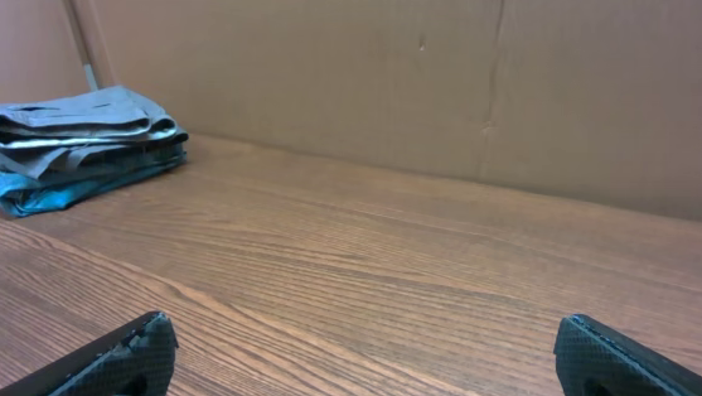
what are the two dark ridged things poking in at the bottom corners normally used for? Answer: they're gripper fingers, used for grasping and holding objects.
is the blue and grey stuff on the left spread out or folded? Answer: folded up in a stack
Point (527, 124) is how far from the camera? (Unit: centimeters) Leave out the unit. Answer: 55.5
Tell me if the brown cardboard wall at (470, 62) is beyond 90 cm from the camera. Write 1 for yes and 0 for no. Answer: 0
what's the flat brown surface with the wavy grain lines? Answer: it's a wood-grain tabletop.
